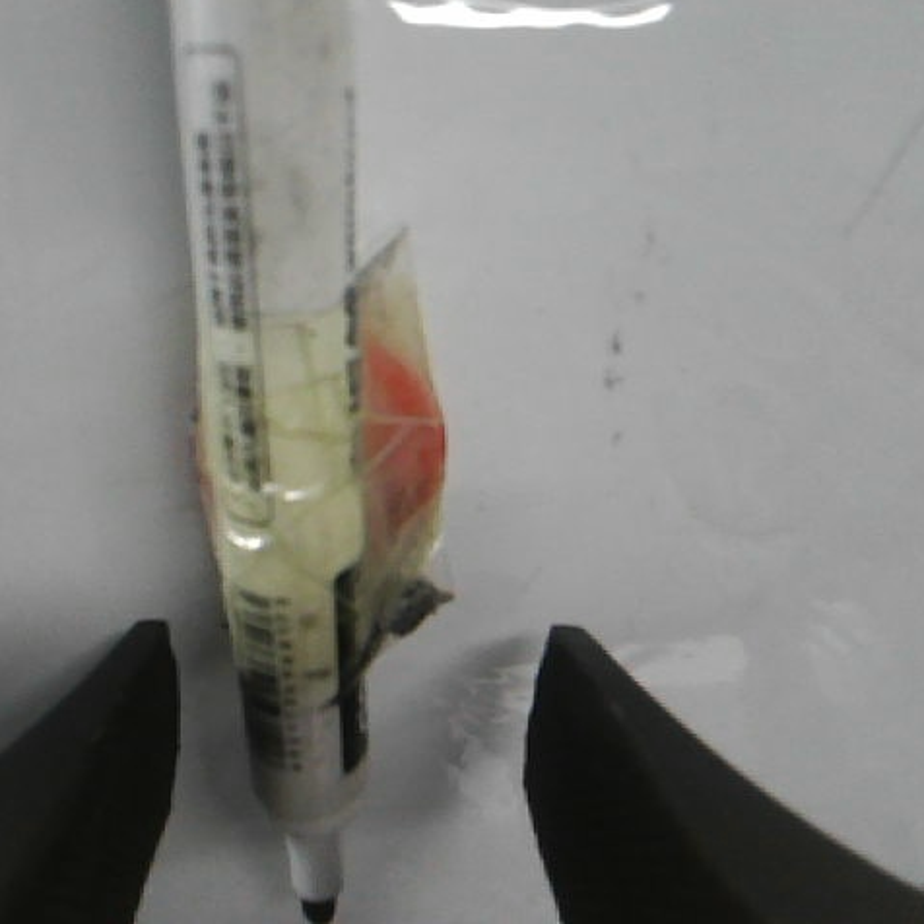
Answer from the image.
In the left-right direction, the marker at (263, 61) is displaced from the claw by 8 mm left.
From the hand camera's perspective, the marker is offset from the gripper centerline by 72 mm up.
